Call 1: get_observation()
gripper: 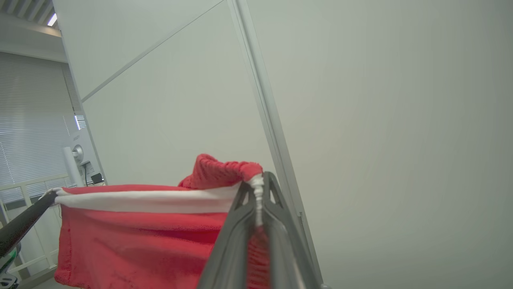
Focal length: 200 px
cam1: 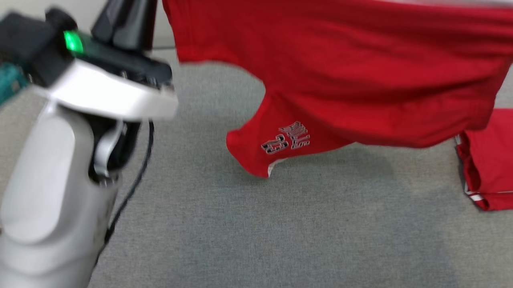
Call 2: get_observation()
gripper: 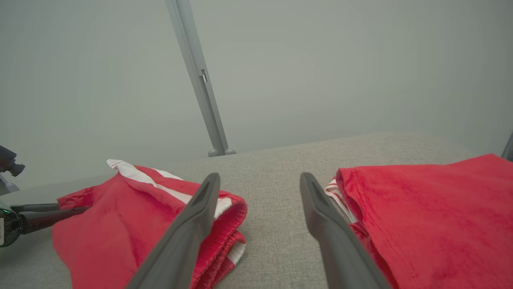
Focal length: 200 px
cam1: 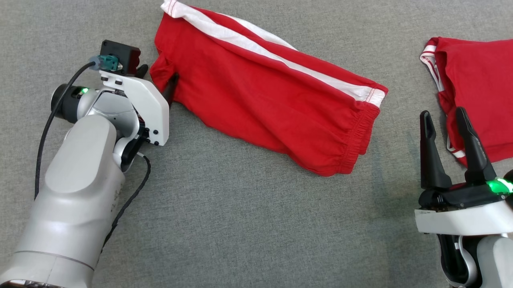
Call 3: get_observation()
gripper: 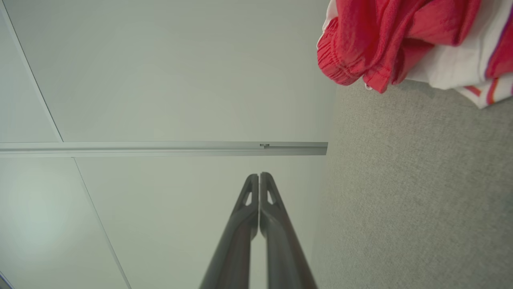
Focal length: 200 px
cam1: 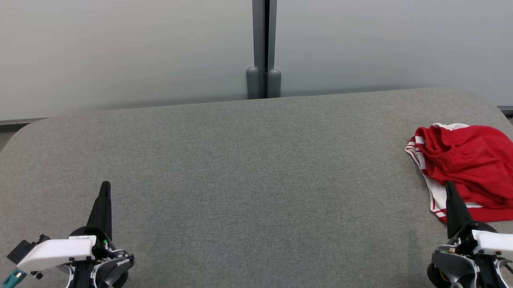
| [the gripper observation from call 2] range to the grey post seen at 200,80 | 611 mm |
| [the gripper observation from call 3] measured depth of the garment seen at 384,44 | 131 mm |
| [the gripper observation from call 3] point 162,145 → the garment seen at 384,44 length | 756 mm |
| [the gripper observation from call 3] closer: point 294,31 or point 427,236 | point 427,236 |
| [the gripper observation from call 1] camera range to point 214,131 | 764 mm |
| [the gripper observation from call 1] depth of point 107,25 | 960 mm |
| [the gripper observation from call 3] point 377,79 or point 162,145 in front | point 377,79 |
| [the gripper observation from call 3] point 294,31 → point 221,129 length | 382 mm |
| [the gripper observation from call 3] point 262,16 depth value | 566 mm |
